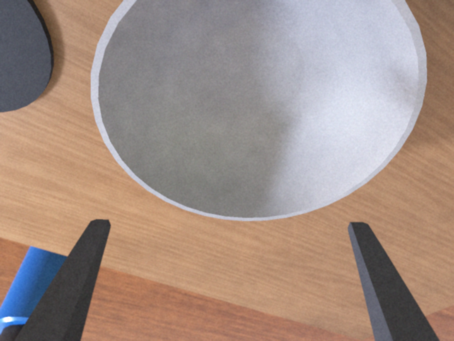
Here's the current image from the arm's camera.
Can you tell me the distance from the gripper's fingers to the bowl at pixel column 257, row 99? 83 millimetres in a straight line.
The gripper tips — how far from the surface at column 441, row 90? Close to 145 millimetres.
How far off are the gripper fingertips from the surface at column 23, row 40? 135 millimetres in a straight line.
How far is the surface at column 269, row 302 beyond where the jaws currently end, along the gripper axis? Something like 87 millimetres.
